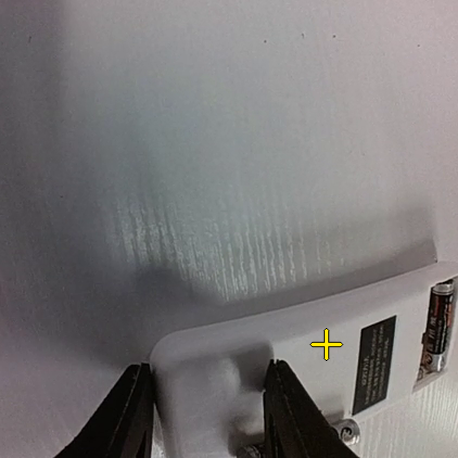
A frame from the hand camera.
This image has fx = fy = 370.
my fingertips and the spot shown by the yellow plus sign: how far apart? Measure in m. 0.037 m
